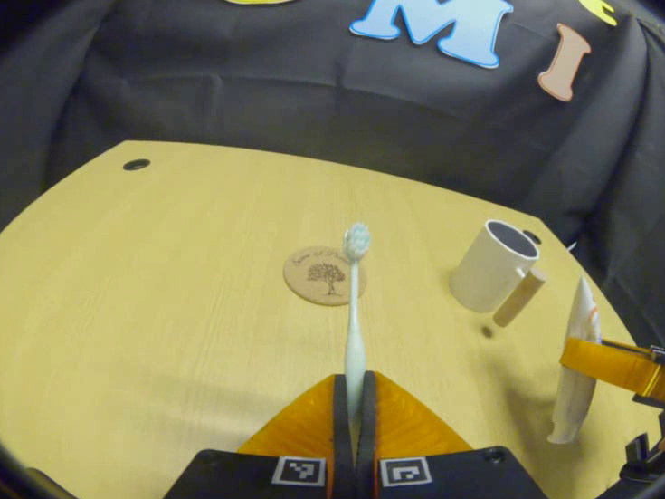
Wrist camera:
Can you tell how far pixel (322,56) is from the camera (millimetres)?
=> Pixel (322,56) sits about 573 mm away.
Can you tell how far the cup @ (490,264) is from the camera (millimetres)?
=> The cup @ (490,264) sits about 309 mm away.
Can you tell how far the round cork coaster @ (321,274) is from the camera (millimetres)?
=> The round cork coaster @ (321,274) sits about 345 mm away.
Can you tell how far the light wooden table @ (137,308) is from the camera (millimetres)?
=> The light wooden table @ (137,308) sits about 243 mm away.
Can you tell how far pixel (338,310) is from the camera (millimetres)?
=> Pixel (338,310) sits about 304 mm away.
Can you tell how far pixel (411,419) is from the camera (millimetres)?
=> Pixel (411,419) sits about 92 mm away.
